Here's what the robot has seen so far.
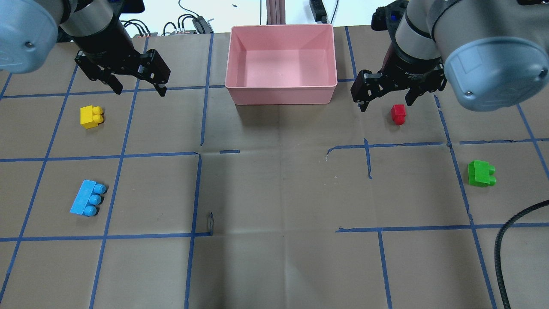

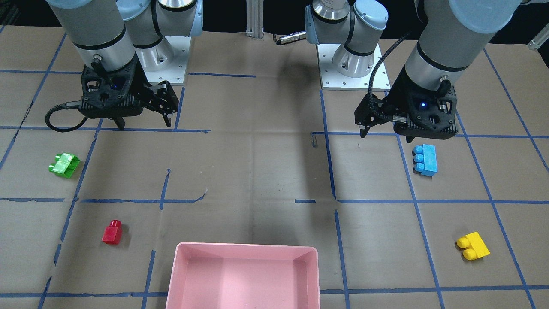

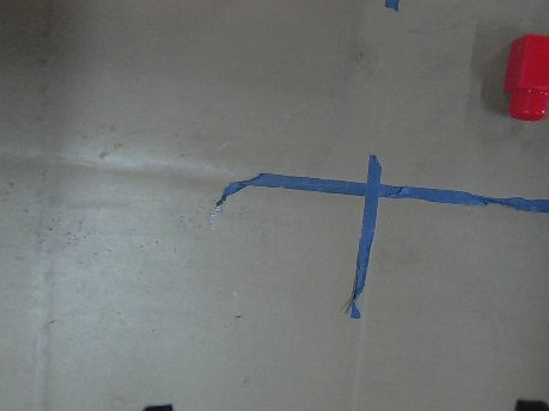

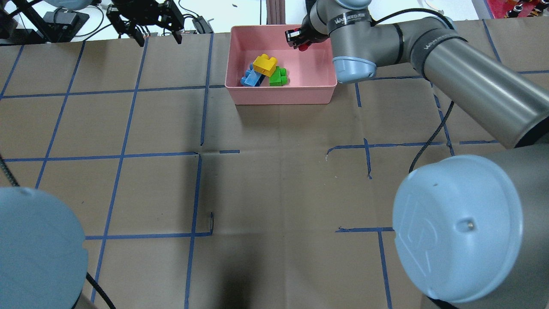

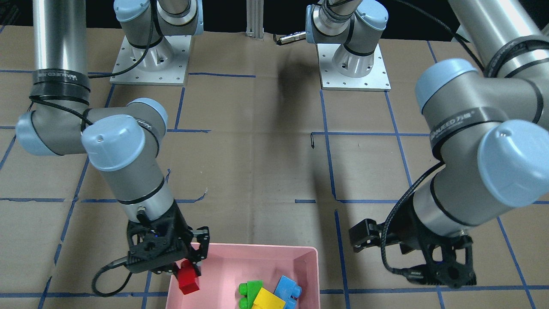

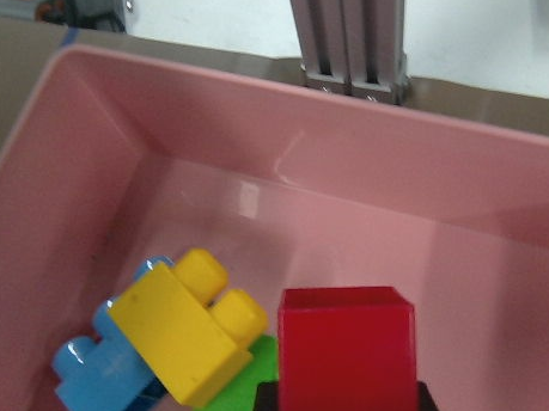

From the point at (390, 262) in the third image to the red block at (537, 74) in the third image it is 17.1 centimetres.
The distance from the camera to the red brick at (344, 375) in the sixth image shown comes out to 12.5 centimetres.
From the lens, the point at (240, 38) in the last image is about 50.6 centimetres away.
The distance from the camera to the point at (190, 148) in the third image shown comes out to 42.9 centimetres.
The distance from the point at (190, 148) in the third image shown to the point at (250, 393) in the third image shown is 20.0 centimetres.
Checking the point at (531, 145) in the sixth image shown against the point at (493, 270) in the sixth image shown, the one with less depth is the point at (531, 145) in the sixth image shown.
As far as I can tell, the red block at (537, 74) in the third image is 37.8 centimetres from the camera.
